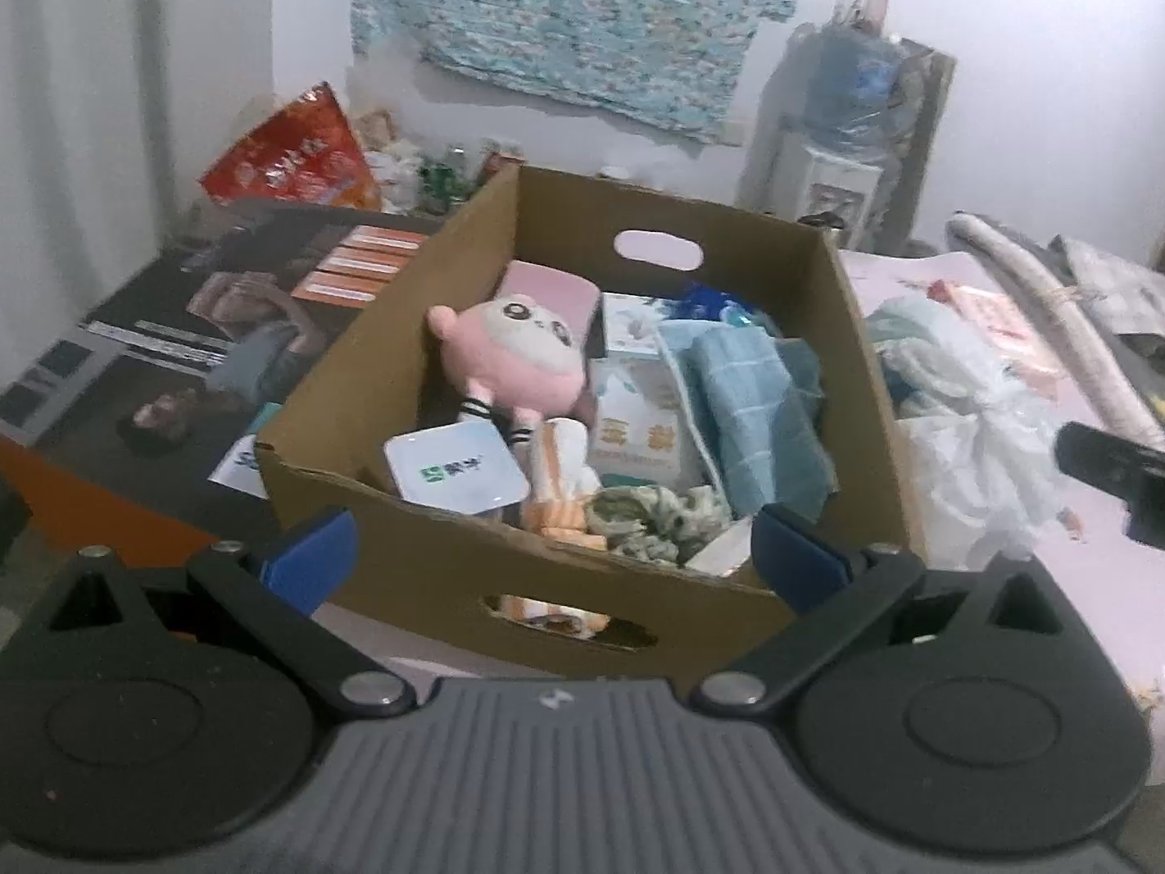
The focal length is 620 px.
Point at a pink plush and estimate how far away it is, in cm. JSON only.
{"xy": [509, 353], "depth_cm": 36.5}
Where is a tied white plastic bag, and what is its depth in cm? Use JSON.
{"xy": [978, 431], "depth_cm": 32.8}
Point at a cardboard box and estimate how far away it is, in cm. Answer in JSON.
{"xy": [432, 572], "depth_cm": 24.0}
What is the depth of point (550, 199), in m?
0.523
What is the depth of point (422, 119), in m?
1.856
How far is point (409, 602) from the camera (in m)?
0.264
